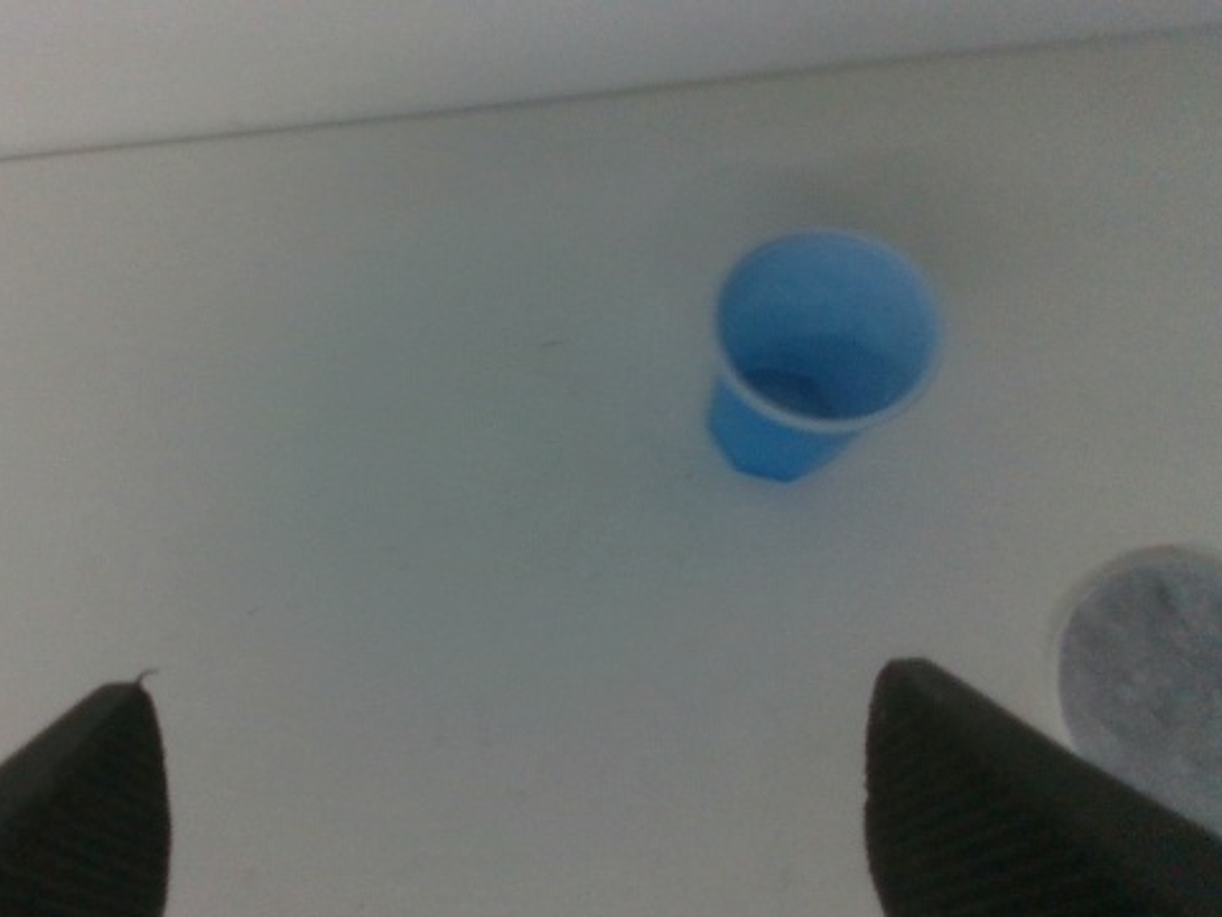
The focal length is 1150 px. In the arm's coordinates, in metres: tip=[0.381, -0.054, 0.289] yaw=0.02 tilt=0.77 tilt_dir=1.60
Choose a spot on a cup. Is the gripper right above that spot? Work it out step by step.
Cup: at (823, 355)
Going straight down, the gripper lands at: (526, 872)
Error right in the picture ≈ 0.117 m
Error up in the picture ≈ 0.171 m
Picture right, in the arm's axes = (cos(yaw), sin(yaw)) = (cos(0.02), sin(0.02)) = (1.000, 0.020)
Picture up, in the arm's axes = (-sin(yaw), cos(yaw)) = (-0.020, 1.000)
Move = error right · picture right + error up · picture up = 0.117 · (1.000, 0.020) + 0.171 · (-0.020, 1.000) = (0.114, 0.173) m
New position = tip + move = (0.381, -0.054) + (0.114, 0.173) = (0.495, 0.119) m
Length of the move = √(0.114² + 0.173²) = 0.207 m
Lined up (within 0.02 m)? 0.207 ≥ 0.02, so no
